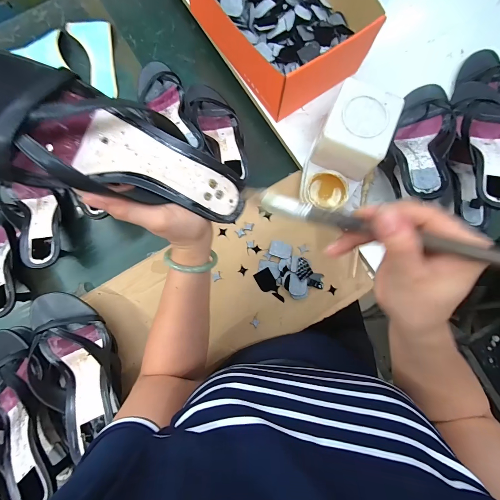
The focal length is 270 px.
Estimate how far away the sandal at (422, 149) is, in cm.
42.0
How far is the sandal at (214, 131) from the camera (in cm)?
49.2
